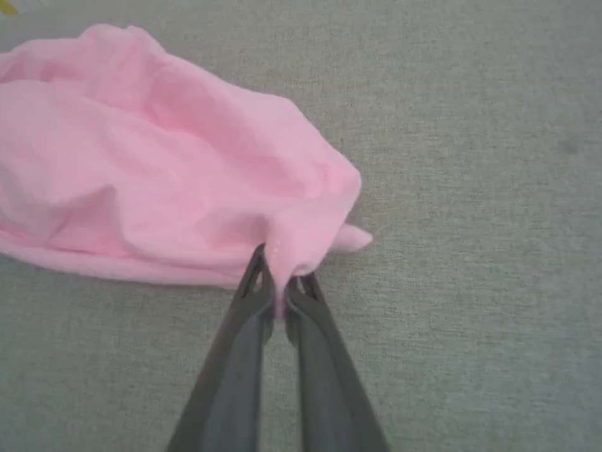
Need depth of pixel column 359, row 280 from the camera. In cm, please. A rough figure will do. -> 16
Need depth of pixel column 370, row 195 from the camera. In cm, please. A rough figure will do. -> 17
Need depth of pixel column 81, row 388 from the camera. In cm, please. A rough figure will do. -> 16
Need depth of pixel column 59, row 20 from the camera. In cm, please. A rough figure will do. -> 30
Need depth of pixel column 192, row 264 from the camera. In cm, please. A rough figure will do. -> 14
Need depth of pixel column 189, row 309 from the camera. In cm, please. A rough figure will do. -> 16
